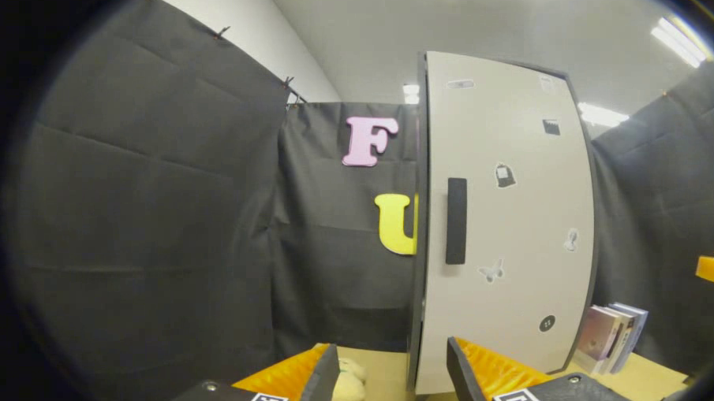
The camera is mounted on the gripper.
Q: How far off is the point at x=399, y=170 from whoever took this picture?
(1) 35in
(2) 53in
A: 2
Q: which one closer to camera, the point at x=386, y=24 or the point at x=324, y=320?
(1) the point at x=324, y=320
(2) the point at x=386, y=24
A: 1
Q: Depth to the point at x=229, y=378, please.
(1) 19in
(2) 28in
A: 2
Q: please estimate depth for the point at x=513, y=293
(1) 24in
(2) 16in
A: 2
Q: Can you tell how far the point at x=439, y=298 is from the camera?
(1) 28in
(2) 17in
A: 2
